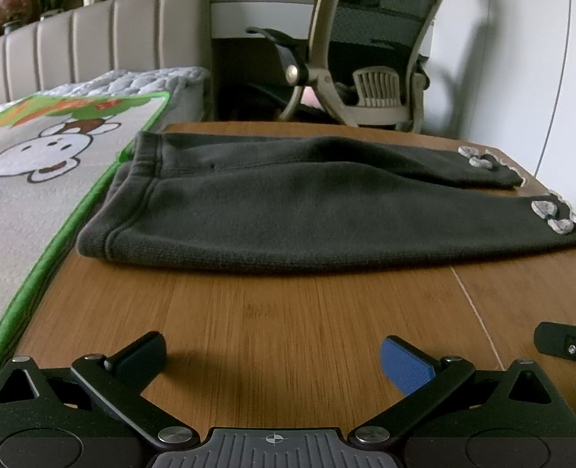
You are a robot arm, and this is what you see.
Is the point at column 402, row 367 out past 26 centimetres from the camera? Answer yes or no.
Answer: No
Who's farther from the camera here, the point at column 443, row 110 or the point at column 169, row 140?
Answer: The point at column 443, row 110
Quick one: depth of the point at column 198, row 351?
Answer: 15 centimetres
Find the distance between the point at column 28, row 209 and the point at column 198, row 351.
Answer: 23 centimetres
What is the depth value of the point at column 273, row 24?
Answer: 112 centimetres
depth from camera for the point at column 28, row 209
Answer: 24 centimetres
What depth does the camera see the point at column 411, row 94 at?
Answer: 99 centimetres
